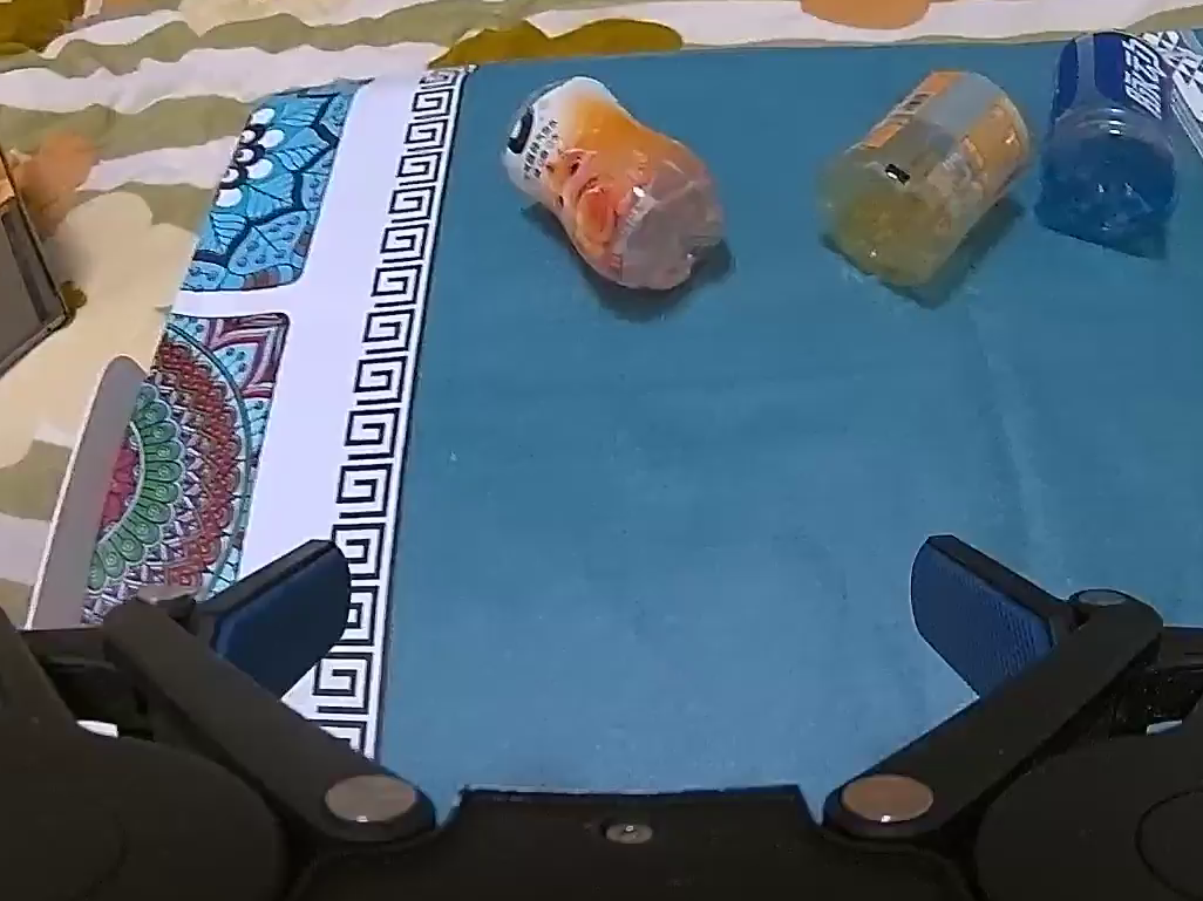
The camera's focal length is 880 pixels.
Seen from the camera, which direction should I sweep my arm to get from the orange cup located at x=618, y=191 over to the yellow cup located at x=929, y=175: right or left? right
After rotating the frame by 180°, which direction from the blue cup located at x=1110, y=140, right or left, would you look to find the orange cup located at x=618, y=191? right
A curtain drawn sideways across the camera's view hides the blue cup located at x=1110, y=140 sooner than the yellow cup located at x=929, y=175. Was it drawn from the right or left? right
